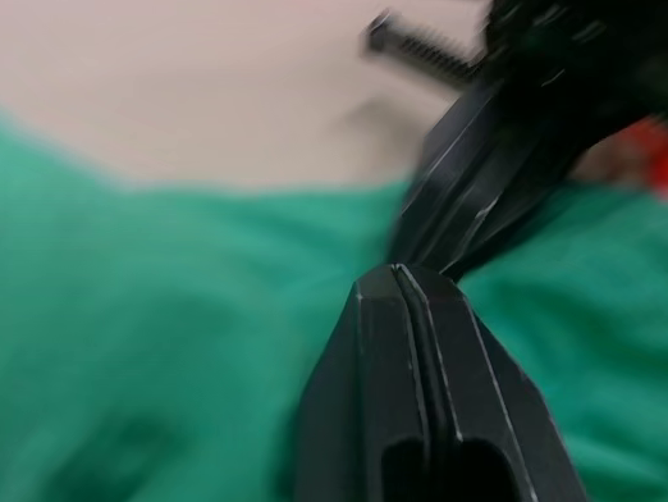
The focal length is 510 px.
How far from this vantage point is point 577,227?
11.3cm

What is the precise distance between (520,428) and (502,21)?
10.1 cm

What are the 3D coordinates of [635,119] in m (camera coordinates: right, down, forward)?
(0.077, -0.034, 0.127)

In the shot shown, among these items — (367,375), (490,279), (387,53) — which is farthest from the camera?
(387,53)

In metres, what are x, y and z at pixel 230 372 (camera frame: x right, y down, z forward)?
(-0.015, 0.018, 0.074)

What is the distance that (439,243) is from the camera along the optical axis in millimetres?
105

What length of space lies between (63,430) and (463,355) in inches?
2.21

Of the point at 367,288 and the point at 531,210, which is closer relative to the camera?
the point at 367,288

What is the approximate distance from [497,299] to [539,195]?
0.027 m

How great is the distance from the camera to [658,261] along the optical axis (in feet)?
0.329

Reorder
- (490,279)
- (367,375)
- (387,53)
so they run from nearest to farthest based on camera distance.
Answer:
(367,375) < (490,279) < (387,53)

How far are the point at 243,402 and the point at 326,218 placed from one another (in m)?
0.071

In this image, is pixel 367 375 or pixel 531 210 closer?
pixel 367 375

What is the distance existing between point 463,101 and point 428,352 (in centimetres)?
8.4

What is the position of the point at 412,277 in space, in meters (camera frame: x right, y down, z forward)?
(0.012, 0.004, 0.081)

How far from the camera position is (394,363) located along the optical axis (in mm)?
65

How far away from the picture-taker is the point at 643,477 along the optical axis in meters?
0.091

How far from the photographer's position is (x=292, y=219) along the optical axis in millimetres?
135

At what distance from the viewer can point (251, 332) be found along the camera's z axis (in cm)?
7.9

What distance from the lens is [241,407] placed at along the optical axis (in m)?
0.071

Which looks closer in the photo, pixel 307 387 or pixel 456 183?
pixel 307 387

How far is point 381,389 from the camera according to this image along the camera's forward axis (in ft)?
0.201
